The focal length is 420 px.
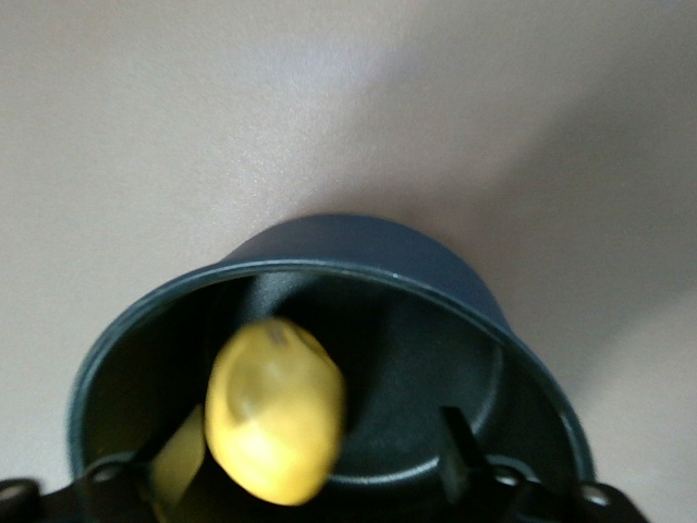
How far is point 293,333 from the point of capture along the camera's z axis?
0.171 m

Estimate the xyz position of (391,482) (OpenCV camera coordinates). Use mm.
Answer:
(21, 116, 223)

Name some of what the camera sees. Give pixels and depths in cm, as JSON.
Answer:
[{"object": "potato", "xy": [274, 420], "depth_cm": 15.3}]

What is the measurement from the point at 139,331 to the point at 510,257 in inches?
6.08

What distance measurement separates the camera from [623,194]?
170 millimetres

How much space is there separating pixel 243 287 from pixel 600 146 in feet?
0.540

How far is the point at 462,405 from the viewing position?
0.670 feet

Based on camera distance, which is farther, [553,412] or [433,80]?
[433,80]

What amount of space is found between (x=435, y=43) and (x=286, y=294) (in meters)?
0.124

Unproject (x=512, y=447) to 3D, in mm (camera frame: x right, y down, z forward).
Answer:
(68, 78, 177)

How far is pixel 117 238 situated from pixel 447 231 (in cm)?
16.3

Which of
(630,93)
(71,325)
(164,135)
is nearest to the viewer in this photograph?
(630,93)

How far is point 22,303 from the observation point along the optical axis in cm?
23.4

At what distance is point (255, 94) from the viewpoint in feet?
0.592

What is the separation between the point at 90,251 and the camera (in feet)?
0.712

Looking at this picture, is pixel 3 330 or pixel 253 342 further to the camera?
pixel 3 330

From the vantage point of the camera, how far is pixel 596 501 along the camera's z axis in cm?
9.4

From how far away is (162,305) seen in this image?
12.9 centimetres
